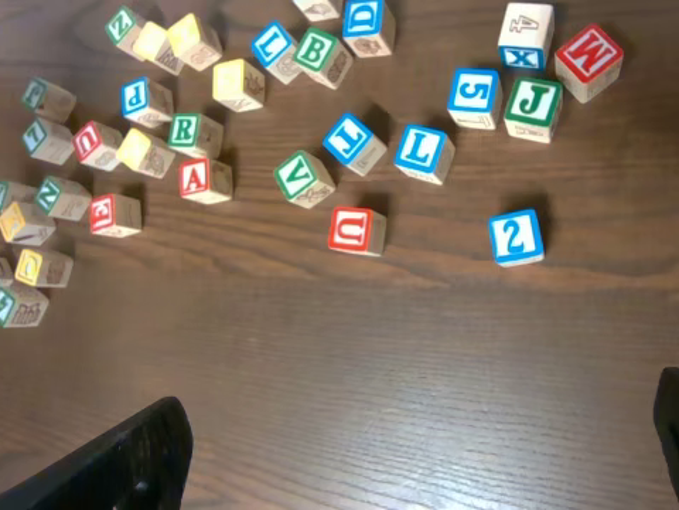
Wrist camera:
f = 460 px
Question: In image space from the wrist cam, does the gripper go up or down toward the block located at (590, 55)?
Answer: up

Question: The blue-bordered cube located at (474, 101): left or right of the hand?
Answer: right

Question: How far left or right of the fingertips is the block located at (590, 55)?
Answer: 11.3 cm right

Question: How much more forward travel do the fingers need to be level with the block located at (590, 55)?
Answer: around 23.6 cm

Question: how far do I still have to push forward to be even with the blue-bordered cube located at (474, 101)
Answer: around 24.5 cm

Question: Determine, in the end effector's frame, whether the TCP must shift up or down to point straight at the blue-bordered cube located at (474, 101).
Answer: up

